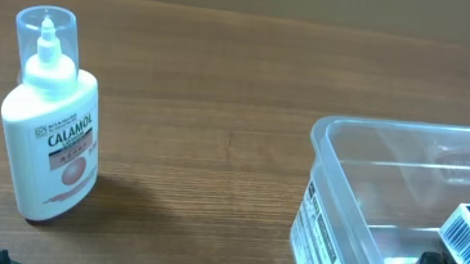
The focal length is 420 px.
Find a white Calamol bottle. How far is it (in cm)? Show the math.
Location: (50, 106)
Edges: (1, 118), (98, 118)
Apparent size = 98 − 1 = 97 px
Physical size ≈ 5.8 cm
Depth = focal length × physical size / apparent size = 420 × 5.8 / 97 = 25.1 cm
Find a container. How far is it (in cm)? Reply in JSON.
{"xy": [397, 171], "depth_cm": 29.0}
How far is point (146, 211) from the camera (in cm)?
30.1
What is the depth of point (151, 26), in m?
0.524
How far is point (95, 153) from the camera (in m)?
0.288
